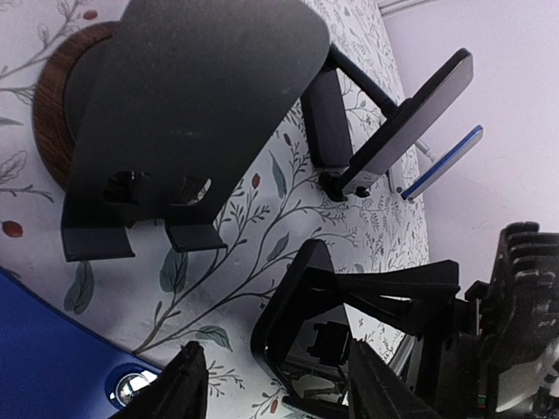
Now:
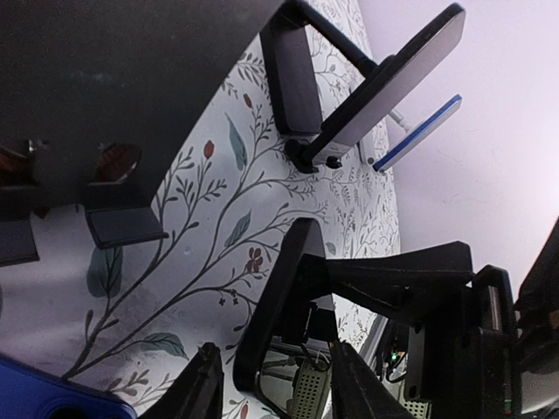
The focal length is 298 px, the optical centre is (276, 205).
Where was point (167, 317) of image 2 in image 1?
[218, 313]
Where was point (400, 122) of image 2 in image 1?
[426, 153]
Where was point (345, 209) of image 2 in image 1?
[373, 235]
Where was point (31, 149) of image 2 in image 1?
[133, 178]
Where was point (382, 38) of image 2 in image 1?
[411, 69]
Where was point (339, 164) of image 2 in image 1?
[367, 193]
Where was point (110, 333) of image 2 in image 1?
[173, 321]
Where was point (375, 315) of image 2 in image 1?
[400, 336]
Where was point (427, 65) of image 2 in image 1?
[442, 104]
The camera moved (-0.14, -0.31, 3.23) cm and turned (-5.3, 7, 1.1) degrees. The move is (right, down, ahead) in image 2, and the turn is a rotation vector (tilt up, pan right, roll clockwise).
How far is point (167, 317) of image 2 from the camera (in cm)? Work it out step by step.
In image 1: (218, 313)
Lens distortion: too large to triangulate
Depth ~ 11.1 cm
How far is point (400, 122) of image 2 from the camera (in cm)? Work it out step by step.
In image 1: (426, 153)
Lens distortion: too large to triangulate
Depth ~ 35.5 cm
